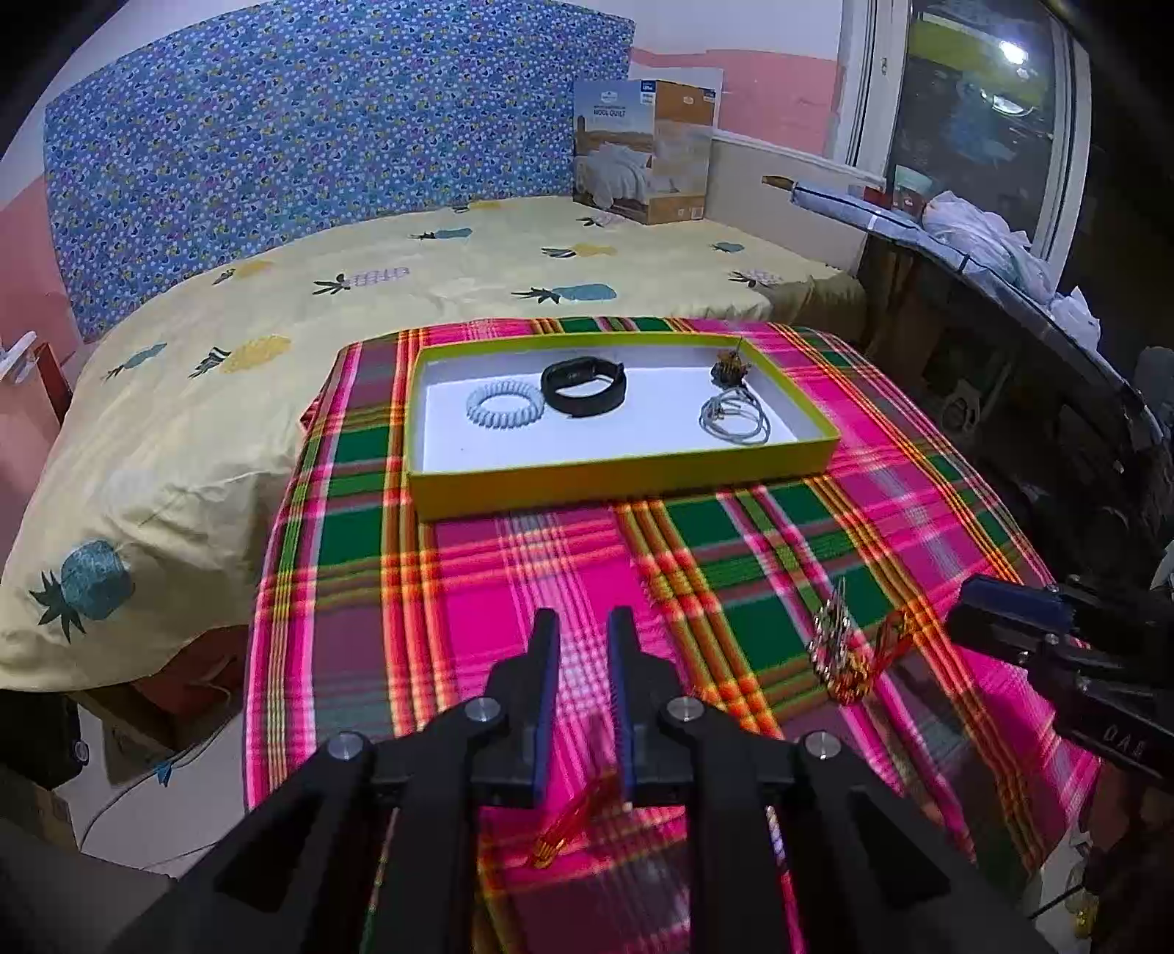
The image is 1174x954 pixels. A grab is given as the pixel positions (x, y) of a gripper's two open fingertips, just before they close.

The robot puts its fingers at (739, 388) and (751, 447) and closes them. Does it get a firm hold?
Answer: No

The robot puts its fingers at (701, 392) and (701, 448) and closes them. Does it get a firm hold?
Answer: No

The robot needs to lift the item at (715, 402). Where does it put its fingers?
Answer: [[709, 394], [718, 451]]

